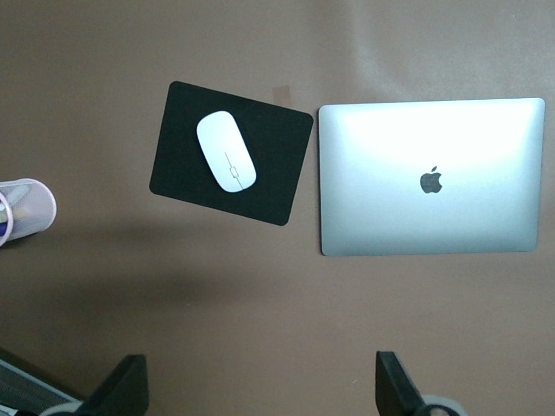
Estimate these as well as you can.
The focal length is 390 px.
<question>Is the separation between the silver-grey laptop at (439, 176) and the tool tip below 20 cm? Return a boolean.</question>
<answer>false</answer>
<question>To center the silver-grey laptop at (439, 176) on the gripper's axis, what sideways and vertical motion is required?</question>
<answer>right 21.9 cm, up 8.3 cm</answer>
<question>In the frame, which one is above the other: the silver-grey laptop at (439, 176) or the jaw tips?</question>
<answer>the silver-grey laptop at (439, 176)</answer>
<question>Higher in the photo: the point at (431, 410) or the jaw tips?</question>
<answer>the jaw tips</answer>
